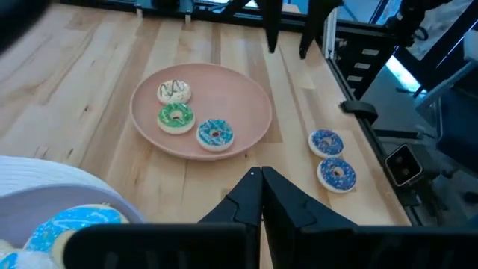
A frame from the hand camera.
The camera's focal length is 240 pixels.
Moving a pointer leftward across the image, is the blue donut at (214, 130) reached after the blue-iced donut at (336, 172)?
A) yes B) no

A)

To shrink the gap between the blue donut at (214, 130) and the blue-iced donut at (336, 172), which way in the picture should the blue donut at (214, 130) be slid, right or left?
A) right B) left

A)

